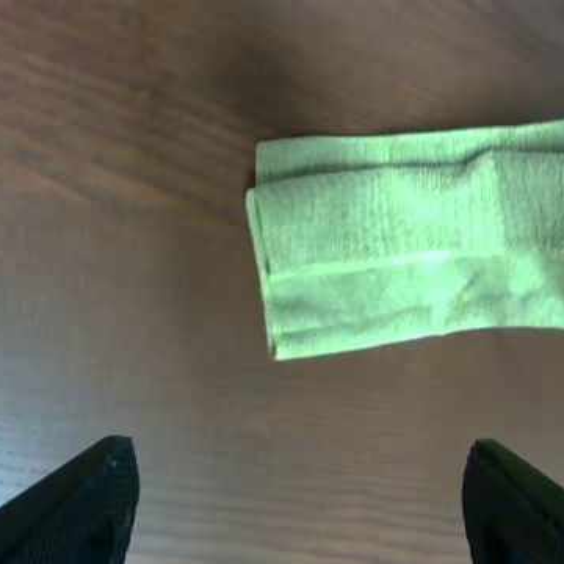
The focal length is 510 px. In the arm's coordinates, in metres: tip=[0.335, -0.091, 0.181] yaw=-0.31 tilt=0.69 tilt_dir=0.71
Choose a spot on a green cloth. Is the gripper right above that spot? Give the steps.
Green cloth: at (436, 234)
Where the gripper would land: (150, 381)
Gap right in the picture ≈ 0.157 m
Gap up in the picture ≈ 0.087 m
Picture right, in the arm's axes = (cos(yaw), sin(yaw)) = (cos(-0.31), sin(-0.31)) = (0.952, -0.305)
Picture up, in the arm's axes = (-sin(yaw), cos(yaw)) = (0.305, 0.952)
Move = gap right · picture right + gap up · picture up = 0.157 · (0.952, -0.305) + 0.087 · (0.305, 0.952) = (0.176, 0.035) m
Target = tip + move = (0.335, -0.091) + (0.176, 0.035) = (0.511, -0.056) m
Distance to move = √(0.176² + 0.035²) = 0.179 m
Lined up (within 0.02 m)? 0.179 ≥ 0.02, so no
